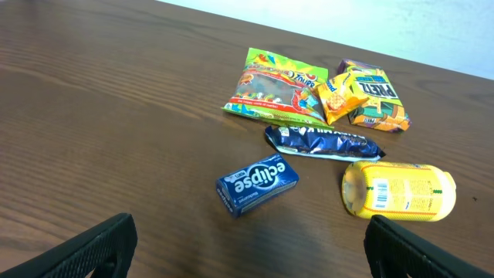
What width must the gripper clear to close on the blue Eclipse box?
3.9 cm
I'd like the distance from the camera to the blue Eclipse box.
24.7 cm
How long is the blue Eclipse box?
8.0 cm
